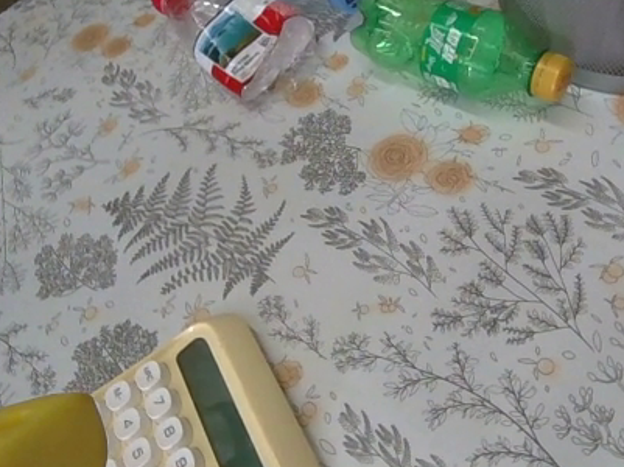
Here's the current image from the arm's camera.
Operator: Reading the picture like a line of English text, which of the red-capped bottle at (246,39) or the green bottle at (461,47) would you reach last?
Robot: The green bottle
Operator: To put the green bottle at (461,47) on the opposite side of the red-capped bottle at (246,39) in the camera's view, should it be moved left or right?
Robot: Left
